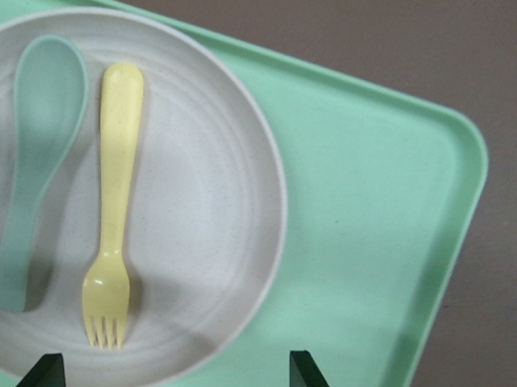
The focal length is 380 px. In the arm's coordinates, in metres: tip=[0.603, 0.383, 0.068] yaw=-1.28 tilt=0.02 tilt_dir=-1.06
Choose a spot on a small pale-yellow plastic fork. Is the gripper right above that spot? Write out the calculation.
Small pale-yellow plastic fork: pixel (107, 284)
Spot straight below the gripper: (182, 309)
Offset right in the image: about -0.041 m
Offset up in the image: about 0.019 m
Image right, in the arm's axes = (cos(yaw), sin(yaw)) = (cos(-1.28), sin(-1.28)) = (0.287, -0.958)
Image up, in the arm's axes = (-sin(yaw), cos(yaw)) = (0.958, 0.287)
Move = offset right * image right + offset up * image up = -0.041 * (0.287, -0.958) + 0.019 * (0.958, 0.287) = (0.006, 0.045) m
Target = tip + move = (0.603, 0.383) + (0.006, 0.045) = (0.609, 0.428) m
Distance to move = sqrt(0.006^2 + 0.045^2) = 0.045 m
Lined up (within 0.02 m)? 0.045 >= 0.02, so no
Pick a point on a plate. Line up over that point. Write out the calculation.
Plate: pixel (206, 223)
Spot straight below the gripper: (182, 309)
Offset right in the image: about 0.014 m
Offset up in the image: about 0.051 m
Image right, in the arm's axes = (cos(yaw), sin(yaw)) = (cos(-1.28), sin(-1.28)) = (0.287, -0.958)
Image up, in the arm's axes = (-sin(yaw), cos(yaw)) = (0.958, 0.287)
Move = offset right * image right + offset up * image up = 0.014 * (0.287, -0.958) + 0.051 * (0.958, 0.287) = (0.053, 0.001) m
Target = tip + move = (0.603, 0.383) + (0.053, 0.001) = (0.656, 0.384) m
Distance to move = sqrt(0.053^2 + 0.001^2) = 0.053 m
Lined up before moving (within 0.02 m)? 0.053 >= 0.02, so no
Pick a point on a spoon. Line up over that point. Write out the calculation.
Spoon: pixel (52, 77)
Spot straight below the gripper: (182, 309)
Offset right in the image: about -0.063 m
Offset up in the image: about 0.129 m
Image right, in the arm's axes = (cos(yaw), sin(yaw)) = (cos(-1.28), sin(-1.28)) = (0.287, -0.958)
Image up, in the arm's axes = (-sin(yaw), cos(yaw)) = (0.958, 0.287)
Move = offset right * image right + offset up * image up = -0.063 * (0.287, -0.958) + 0.129 * (0.958, 0.287) = (0.106, 0.097) m
Target = tip + move = (0.603, 0.383) + (0.106, 0.097) = (0.709, 0.480) m
Distance to move = sqrt(0.106^2 + 0.097^2) = 0.144 m
Lined up before moving (within 0.02 m)? 0.144 >= 0.02, so no
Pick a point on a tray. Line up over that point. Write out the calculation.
Tray: pixel (386, 166)
Spot straight below the gripper: (182, 309)
Offset right in the image: about 0.120 m
Offset up in the image: about 0.082 m
Image right, in the arm's axes = (cos(yaw), sin(yaw)) = (cos(-1.28), sin(-1.28)) = (0.287, -0.958)
Image up, in the arm's axes = (-sin(yaw), cos(yaw)) = (0.958, 0.287)
Move = offset right * image right + offset up * image up = 0.120 * (0.287, -0.958) + 0.082 * (0.958, 0.287) = (0.113, -0.091) m
Target = tip + move = (0.603, 0.383) + (0.113, -0.091) = (0.716, 0.292) m
Distance to move = sqrt(0.113^2 + (-0.091)^2) = 0.145 m
Lined up before moving (within 0.02 m)? 0.145 >= 0.02, so no
